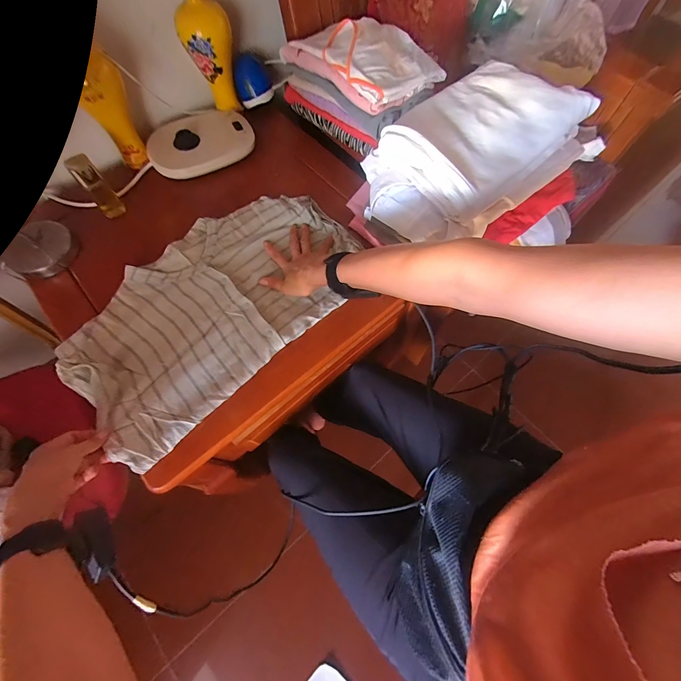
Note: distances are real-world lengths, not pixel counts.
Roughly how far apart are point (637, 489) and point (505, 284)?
166 millimetres

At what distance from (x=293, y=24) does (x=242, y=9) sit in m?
0.112

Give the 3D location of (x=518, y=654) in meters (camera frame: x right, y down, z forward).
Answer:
(0.103, 0.181, 0.190)

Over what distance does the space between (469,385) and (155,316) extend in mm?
962

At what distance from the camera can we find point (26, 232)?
57.9cm

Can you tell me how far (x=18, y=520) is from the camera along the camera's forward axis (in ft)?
1.081

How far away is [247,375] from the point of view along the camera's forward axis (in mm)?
519

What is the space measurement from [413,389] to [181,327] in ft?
1.387

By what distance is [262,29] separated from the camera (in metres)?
0.703

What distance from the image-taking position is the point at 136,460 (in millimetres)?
462

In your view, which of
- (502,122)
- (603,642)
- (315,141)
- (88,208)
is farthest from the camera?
(315,141)

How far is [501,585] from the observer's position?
244mm

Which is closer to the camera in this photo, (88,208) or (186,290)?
(186,290)

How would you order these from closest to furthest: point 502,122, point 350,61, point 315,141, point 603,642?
point 603,642
point 502,122
point 350,61
point 315,141

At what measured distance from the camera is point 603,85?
81.1 centimetres

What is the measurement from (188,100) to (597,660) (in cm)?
100.9

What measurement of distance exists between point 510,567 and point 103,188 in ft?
2.719

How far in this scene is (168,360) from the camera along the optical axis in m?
0.532

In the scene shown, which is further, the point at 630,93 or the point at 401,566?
the point at 630,93

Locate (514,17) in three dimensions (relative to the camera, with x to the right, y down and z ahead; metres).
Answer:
(0.400, -0.744, 0.757)

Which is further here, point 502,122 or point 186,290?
point 186,290

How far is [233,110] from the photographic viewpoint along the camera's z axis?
746 mm

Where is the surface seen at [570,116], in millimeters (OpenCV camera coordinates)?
(323, -315, 462)
